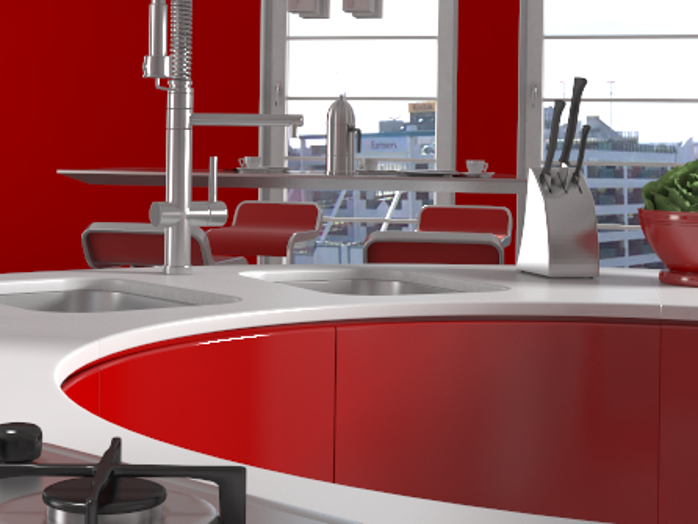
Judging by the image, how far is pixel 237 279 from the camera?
2165 mm

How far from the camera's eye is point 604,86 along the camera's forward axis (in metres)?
6.83

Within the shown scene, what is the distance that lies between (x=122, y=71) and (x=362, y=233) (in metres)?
1.51

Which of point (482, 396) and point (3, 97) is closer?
point (482, 396)

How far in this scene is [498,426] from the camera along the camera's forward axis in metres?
1.94

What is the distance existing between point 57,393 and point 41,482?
33 cm

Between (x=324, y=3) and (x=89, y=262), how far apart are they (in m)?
1.43

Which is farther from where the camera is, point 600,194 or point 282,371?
point 600,194

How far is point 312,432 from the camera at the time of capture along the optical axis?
6.00 ft

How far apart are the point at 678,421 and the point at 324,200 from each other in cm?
524

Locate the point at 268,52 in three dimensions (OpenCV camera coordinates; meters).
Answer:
(-0.42, -1.09, 7.12)

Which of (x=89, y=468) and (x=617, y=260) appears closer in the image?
(x=89, y=468)

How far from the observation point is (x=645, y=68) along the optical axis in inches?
267

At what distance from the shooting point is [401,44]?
6.99 meters

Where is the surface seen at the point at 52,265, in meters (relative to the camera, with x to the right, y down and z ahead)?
(-1.57, 0.02, 7.29)

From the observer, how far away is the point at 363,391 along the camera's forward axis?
1869mm

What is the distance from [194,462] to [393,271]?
152 centimetres

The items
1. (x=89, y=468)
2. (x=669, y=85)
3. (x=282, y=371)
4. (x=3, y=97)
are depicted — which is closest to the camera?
(x=89, y=468)

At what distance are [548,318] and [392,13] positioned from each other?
5207mm

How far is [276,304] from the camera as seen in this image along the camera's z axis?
6.00 ft

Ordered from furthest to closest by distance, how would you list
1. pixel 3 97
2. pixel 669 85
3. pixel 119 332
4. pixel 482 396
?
pixel 3 97, pixel 669 85, pixel 482 396, pixel 119 332

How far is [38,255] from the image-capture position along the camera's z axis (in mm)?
7297

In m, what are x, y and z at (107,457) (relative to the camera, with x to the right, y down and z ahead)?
(-0.13, 0.10, 0.75)
